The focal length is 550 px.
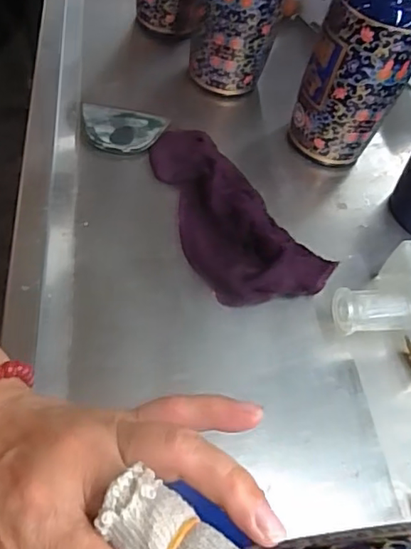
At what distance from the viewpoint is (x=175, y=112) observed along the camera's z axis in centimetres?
50.2

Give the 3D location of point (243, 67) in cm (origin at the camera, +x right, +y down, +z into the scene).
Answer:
(3.7, -20.3, 50.5)

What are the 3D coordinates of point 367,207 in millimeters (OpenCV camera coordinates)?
(145, -64, 493)

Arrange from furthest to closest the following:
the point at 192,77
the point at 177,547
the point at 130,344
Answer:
the point at 192,77 > the point at 130,344 > the point at 177,547

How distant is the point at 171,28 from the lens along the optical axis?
1.847 feet

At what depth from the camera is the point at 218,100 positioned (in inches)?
21.11

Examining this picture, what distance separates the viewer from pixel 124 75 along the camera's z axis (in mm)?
533

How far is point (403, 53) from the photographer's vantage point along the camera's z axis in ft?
1.300

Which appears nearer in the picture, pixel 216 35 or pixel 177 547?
pixel 177 547

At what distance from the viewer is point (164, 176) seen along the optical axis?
1.523ft

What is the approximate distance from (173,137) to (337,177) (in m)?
0.160

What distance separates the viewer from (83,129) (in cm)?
46.8

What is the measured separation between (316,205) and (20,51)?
3.469ft

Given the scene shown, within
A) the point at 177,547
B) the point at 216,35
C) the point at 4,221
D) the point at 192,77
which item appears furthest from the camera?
the point at 4,221

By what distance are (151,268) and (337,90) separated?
0.690 ft

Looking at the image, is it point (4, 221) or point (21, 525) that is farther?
point (4, 221)

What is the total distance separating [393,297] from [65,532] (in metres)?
0.270

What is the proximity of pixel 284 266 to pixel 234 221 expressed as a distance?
2.37 inches

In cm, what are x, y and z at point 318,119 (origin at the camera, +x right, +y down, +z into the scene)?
(10.0, -14.0, 47.0)

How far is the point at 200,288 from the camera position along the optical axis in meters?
0.414

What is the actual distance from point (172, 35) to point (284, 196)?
0.788ft

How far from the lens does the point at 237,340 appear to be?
1.309 ft

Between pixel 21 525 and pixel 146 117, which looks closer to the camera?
pixel 21 525
